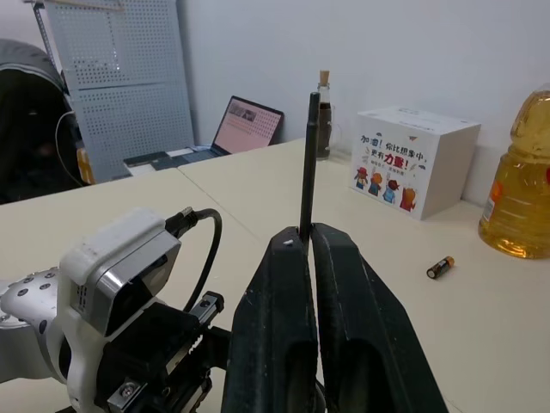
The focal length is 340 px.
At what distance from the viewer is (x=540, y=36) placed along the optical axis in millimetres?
479

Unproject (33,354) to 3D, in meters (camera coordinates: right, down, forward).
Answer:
(-0.141, 0.088, 0.197)

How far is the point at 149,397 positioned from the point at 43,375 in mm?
106

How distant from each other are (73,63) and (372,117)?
1.201 m

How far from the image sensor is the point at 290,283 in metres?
0.068

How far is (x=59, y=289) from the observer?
13.7cm

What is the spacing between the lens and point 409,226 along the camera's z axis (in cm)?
54.5

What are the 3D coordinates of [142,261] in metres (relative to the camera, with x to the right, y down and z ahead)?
(-0.055, 0.023, 0.142)

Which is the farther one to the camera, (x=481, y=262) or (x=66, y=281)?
(x=481, y=262)

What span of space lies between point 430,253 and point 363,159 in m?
0.222

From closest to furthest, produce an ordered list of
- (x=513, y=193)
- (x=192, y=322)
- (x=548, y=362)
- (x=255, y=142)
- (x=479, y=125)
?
(x=192, y=322), (x=548, y=362), (x=513, y=193), (x=479, y=125), (x=255, y=142)

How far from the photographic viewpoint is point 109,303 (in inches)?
5.08

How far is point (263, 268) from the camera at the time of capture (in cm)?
7.8

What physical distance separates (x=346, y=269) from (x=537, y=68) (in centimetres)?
60.2

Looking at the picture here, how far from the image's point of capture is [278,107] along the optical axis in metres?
1.039

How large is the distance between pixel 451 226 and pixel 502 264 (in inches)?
3.91

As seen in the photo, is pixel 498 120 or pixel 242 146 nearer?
pixel 498 120

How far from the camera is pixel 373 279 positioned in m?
0.072

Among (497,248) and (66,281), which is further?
(497,248)

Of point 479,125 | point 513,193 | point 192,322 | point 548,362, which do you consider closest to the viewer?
point 192,322

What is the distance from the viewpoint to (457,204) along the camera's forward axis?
61.1 cm

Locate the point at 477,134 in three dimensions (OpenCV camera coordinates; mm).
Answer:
(350, -123, 567)

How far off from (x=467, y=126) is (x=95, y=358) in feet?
1.958
